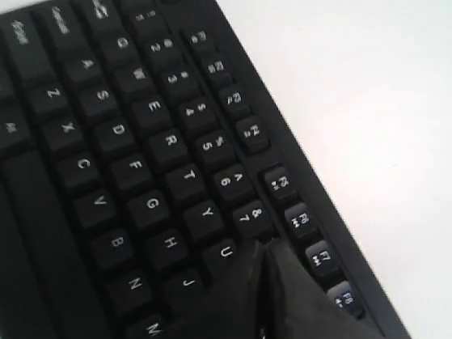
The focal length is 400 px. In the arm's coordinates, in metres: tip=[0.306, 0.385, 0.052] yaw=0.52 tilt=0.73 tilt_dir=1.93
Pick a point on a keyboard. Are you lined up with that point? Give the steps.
Keyboard: pixel (151, 155)
Where the gripper would land if lowered vertically: (243, 300)
Error right in the image: about -0.043 m
Error up in the image: about 0.060 m
Image right, in the arm's axes = (cos(yaw), sin(yaw)) = (cos(0.52), sin(0.52)) = (0.868, 0.497)
Image up, in the arm's axes = (-sin(yaw), cos(yaw)) = (-0.497, 0.868)
Move = error right * image right + error up * image up = -0.043 * (0.868, 0.497) + 0.060 * (-0.497, 0.868) = (-0.067, 0.031) m
Target = tip + move = (0.306, 0.385) + (-0.067, 0.031) = (0.239, 0.416) m
Distance to move = sqrt((-0.067)^2 + 0.031^2) = 0.074 m
Lined up (within 0.02 m)? 0.074 >= 0.02, so no
